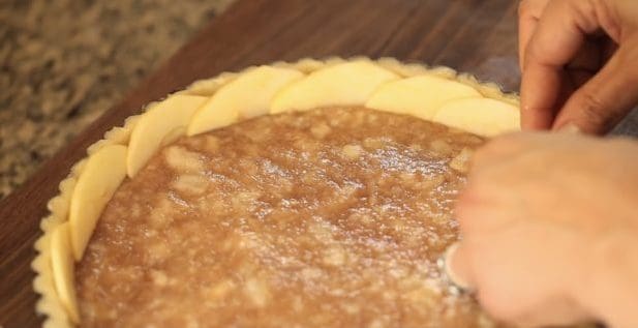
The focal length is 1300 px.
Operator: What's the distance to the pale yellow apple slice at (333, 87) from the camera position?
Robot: 0.588 m
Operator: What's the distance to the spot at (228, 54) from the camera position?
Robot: 0.669 m
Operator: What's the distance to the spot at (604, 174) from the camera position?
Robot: 0.402 m
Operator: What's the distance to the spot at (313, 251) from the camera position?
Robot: 0.515 m
